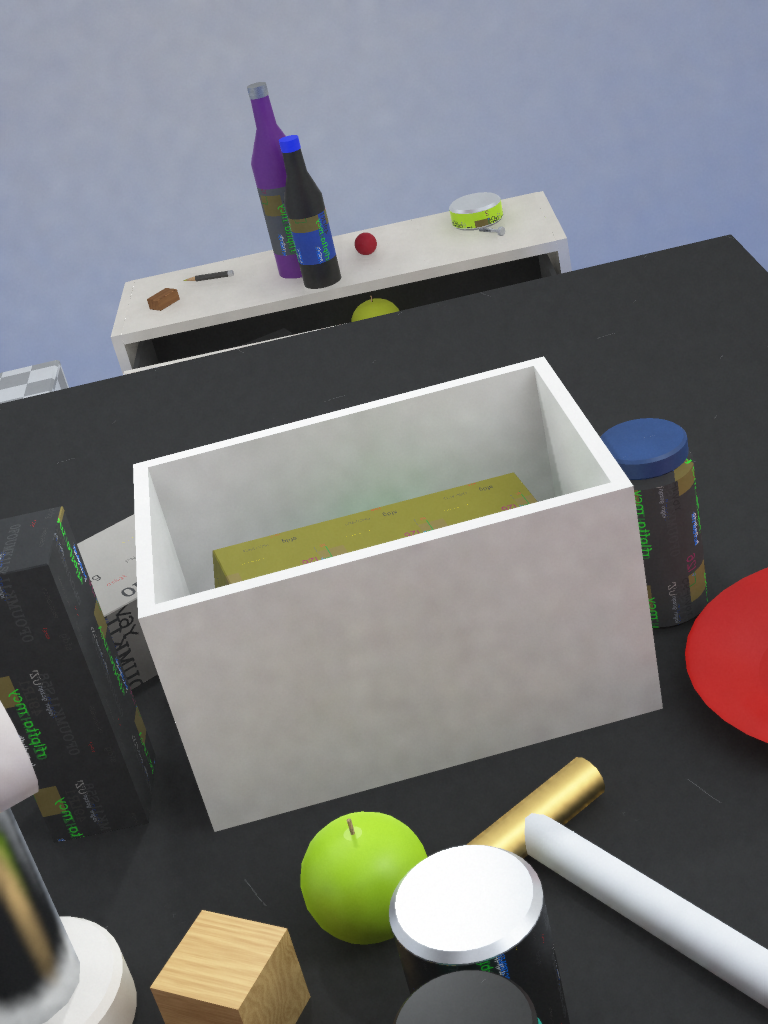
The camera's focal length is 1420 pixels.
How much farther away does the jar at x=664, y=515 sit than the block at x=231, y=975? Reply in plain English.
Seen from the camera, the jar at x=664, y=515 lies further off than the block at x=231, y=975 by about 207 mm.
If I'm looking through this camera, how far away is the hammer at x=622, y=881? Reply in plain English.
Looking through the camera, the hammer at x=622, y=881 is about 773 mm away.
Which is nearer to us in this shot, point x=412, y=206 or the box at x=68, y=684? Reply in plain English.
Of point x=412, y=206 and the box at x=68, y=684, the camera is closer to the box at x=68, y=684.
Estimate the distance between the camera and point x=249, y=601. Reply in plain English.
The photo places point x=249, y=601 at a depth of 832 mm.
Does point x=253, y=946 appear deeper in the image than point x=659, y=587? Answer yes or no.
no
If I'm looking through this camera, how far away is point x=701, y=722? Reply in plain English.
The range from the camera to point x=701, y=722 is 905 mm.
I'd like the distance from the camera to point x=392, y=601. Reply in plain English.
By my estimate, point x=392, y=601 is 849 mm from the camera.
